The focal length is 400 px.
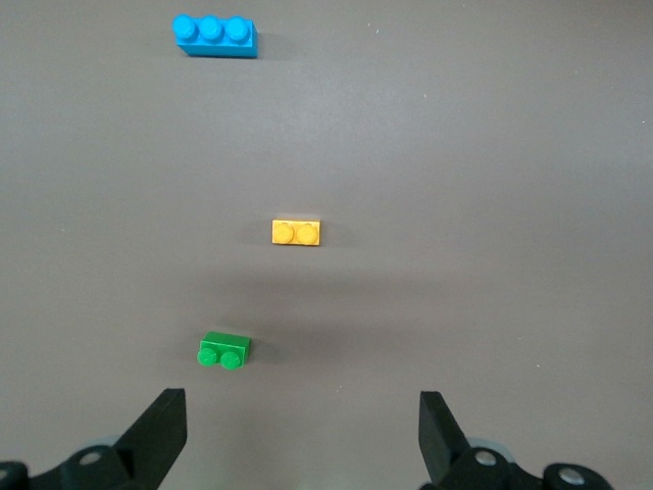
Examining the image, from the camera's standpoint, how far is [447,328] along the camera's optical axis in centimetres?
58.4

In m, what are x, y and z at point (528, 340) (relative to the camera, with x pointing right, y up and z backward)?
(0.297, -0.136, -0.589)

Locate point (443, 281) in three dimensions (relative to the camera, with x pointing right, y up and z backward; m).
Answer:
(0.164, -0.046, -0.570)

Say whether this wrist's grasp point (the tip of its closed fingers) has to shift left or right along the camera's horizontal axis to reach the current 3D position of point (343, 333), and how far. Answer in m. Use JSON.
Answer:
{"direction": "right", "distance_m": 0.030}

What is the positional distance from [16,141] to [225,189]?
0.940 ft

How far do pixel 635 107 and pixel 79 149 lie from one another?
29.60 inches

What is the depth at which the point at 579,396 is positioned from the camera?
60.8 cm

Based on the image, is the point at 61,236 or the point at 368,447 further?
the point at 368,447

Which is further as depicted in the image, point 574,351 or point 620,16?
point 574,351

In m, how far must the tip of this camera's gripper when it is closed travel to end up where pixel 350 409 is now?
0.484

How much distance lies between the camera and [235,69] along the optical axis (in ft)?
1.687

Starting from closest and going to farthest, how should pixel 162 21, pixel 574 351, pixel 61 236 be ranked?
pixel 162 21 < pixel 61 236 < pixel 574 351

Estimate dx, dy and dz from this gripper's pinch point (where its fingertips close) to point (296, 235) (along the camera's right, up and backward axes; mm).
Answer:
(-34, 81, -364)

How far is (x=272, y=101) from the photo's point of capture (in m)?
0.522

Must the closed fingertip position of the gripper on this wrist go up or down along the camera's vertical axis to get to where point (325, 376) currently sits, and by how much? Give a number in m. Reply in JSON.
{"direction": "down", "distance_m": 0.129}

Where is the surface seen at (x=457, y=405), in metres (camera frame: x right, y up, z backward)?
(0.198, -0.242, -0.609)

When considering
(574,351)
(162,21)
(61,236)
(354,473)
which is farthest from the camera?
(354,473)

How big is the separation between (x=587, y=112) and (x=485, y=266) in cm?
24.6

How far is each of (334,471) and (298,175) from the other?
0.468m

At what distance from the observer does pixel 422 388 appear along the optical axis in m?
0.603

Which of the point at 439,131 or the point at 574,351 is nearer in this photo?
the point at 439,131

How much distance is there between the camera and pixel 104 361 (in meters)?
0.591

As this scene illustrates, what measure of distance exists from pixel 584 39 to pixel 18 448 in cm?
101.1

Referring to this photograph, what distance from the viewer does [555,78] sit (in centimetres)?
51.9

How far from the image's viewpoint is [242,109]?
52.4cm

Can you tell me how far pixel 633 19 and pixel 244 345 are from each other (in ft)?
2.182

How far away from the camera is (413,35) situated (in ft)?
1.665
